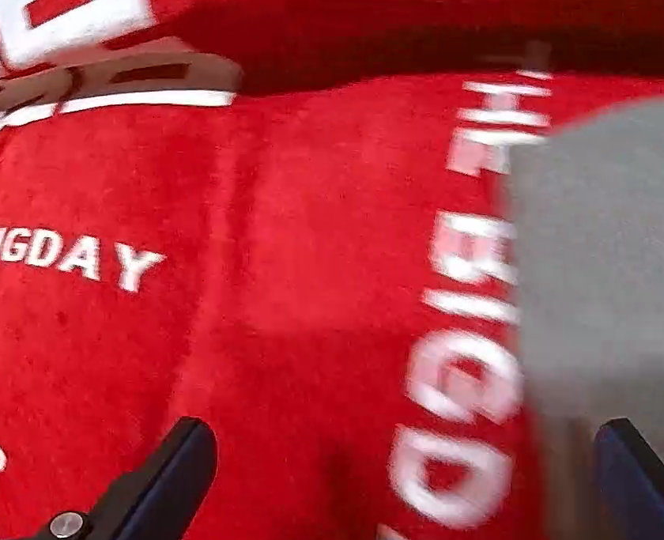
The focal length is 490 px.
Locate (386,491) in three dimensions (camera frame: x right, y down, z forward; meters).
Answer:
(0.019, 0.084, 0.172)

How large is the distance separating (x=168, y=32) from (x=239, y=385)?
0.229 m

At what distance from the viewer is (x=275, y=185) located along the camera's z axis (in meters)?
0.268

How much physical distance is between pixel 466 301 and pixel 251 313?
105 mm

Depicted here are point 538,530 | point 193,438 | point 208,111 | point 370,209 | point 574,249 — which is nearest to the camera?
point 193,438

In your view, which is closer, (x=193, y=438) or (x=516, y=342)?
(x=193, y=438)

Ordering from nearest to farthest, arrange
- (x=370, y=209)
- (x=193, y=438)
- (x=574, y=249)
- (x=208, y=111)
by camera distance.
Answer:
1. (x=193, y=438)
2. (x=574, y=249)
3. (x=370, y=209)
4. (x=208, y=111)

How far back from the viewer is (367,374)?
195mm

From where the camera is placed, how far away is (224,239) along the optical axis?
0.268m

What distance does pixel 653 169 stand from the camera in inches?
7.31

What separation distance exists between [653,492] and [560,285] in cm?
11.8

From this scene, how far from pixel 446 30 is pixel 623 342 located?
186 mm

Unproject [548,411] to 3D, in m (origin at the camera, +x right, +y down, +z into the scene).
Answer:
(0.078, 0.052, 0.161)

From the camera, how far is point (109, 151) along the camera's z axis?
0.320 meters

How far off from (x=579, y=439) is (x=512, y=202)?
0.105 meters

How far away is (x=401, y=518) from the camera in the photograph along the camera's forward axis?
0.542 feet

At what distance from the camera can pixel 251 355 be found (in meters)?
0.227

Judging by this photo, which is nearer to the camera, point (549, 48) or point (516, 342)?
point (516, 342)

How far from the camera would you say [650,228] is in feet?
0.575

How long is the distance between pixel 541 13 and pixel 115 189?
0.282 metres

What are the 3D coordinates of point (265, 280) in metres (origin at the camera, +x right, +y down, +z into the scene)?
(-0.034, 0.005, 0.244)

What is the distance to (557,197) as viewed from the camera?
0.647ft

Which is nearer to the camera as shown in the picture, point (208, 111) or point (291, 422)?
point (291, 422)
